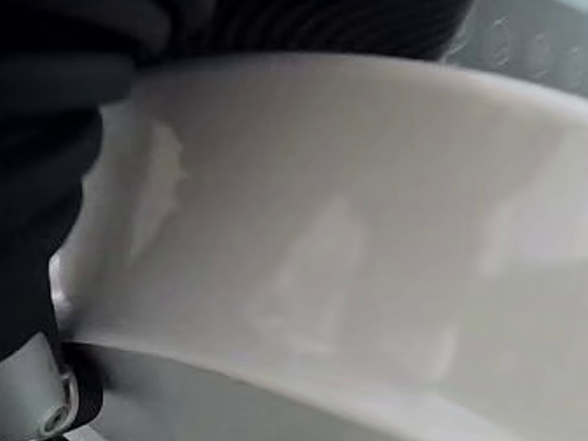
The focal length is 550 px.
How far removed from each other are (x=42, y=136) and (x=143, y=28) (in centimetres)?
1.7

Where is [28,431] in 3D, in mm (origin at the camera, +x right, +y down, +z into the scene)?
(-45, 36, 86)

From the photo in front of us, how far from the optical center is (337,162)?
8.0 centimetres

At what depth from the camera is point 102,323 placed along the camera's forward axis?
8.9 centimetres

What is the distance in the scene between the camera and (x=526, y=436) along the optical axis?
0.073m

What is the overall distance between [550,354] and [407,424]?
0.020m

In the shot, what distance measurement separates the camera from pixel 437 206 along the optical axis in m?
0.077

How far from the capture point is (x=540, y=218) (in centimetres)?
7.6

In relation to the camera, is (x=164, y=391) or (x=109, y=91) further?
(x=164, y=391)

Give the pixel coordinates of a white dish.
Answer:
(435, 284)

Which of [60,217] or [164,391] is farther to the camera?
[164,391]

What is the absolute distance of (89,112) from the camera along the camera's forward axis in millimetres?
67

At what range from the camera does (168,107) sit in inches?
3.49

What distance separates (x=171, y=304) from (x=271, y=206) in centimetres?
2.2

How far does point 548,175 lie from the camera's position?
7.6 centimetres

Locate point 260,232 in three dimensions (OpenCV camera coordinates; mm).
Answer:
(-5, 2, 82)

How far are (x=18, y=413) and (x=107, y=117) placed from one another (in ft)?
0.167
